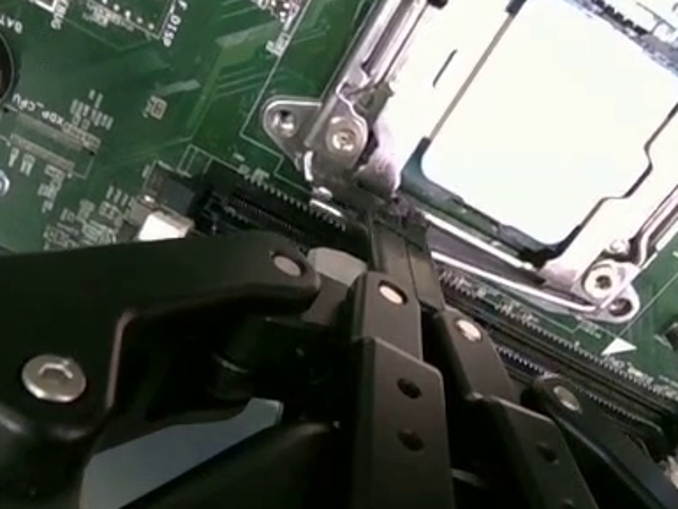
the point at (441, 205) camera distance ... 15.8 centimeters.
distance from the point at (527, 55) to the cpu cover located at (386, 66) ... 2.7 centimeters.
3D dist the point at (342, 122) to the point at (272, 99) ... 1.7 centimeters.
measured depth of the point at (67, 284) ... 8.5 centimeters.
